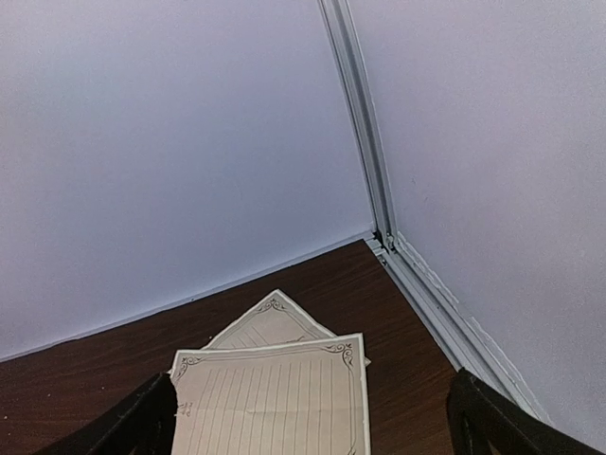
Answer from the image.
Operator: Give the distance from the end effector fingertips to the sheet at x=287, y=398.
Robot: around 259 mm
